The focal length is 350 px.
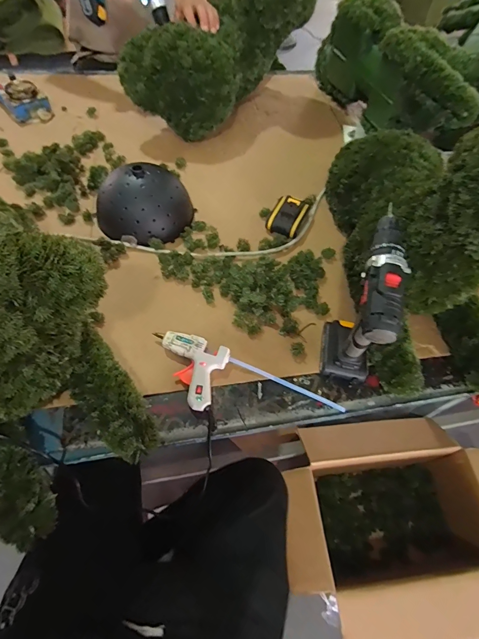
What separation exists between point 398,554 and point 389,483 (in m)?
0.206

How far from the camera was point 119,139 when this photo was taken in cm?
95.2

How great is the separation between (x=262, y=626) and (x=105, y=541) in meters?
0.250

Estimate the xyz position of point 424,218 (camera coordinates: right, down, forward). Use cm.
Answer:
(29.0, -15.8, 54.0)

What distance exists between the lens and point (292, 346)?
0.609 metres

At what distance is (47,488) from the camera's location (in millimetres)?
448

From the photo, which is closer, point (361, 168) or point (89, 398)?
point (89, 398)

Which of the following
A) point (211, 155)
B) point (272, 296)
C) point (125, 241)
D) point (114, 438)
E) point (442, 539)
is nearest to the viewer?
point (114, 438)

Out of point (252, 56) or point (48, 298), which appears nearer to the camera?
point (48, 298)

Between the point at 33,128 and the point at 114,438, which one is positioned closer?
the point at 114,438

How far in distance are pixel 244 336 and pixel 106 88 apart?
0.982 m

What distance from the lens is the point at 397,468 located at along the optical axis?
1.213 m

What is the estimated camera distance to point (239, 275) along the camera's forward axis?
66.4cm

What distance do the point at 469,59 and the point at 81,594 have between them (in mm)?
1368

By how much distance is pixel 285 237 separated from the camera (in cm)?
77.0

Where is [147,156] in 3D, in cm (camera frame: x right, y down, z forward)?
(-24.5, -43.4, 92.0)

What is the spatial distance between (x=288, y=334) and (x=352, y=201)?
339 mm

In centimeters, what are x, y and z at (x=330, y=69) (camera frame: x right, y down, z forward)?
(30.0, -82.5, 114.1)

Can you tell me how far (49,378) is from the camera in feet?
1.509

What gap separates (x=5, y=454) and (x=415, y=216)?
687 mm

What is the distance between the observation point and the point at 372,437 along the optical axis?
42.48 inches

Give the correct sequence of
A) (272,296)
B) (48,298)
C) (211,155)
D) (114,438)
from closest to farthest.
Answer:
(48,298) < (114,438) < (272,296) < (211,155)

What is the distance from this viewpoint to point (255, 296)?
0.646 m
